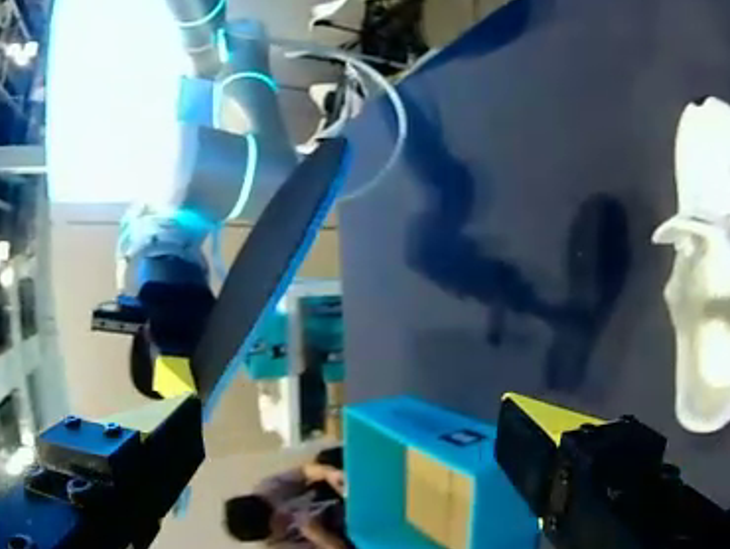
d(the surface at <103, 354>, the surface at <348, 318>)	71.1 inches
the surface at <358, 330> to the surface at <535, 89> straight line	27.3 inches
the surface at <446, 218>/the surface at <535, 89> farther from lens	the surface at <446, 218>
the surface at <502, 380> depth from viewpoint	23.1 inches
